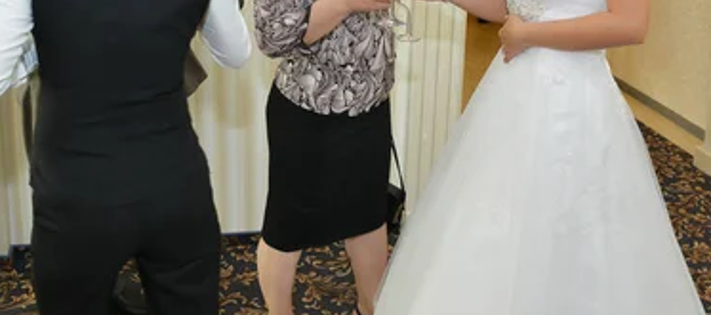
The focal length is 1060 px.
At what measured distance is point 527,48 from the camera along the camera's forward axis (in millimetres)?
2651

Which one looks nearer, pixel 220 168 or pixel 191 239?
pixel 191 239

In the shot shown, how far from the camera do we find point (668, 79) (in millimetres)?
5957

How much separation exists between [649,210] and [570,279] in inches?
10.7

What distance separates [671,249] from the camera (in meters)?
2.65

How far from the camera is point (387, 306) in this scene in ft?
9.00

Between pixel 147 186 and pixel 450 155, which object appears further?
pixel 450 155

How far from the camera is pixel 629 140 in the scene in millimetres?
2606

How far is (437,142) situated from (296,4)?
5.01 feet

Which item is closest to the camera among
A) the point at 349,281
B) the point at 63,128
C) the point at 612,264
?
the point at 63,128

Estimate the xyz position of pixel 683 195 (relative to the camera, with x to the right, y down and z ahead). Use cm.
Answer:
(145, 17, 470)

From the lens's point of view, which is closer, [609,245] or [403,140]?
[609,245]

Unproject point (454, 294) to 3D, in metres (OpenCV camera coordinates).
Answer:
(0.24, 0.33, 2.56)

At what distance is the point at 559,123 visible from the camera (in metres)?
2.57

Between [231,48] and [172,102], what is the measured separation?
0.20m

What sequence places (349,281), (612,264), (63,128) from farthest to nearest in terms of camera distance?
(349,281)
(612,264)
(63,128)

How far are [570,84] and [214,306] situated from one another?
3.37 feet

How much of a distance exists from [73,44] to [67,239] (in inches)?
15.2

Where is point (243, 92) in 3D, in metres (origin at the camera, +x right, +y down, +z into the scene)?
(-0.42, -0.24, 3.91)

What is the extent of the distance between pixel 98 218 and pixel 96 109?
0.21 m

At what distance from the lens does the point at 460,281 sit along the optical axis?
256cm

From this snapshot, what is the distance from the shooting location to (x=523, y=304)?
2516mm

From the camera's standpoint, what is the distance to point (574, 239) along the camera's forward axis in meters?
2.55
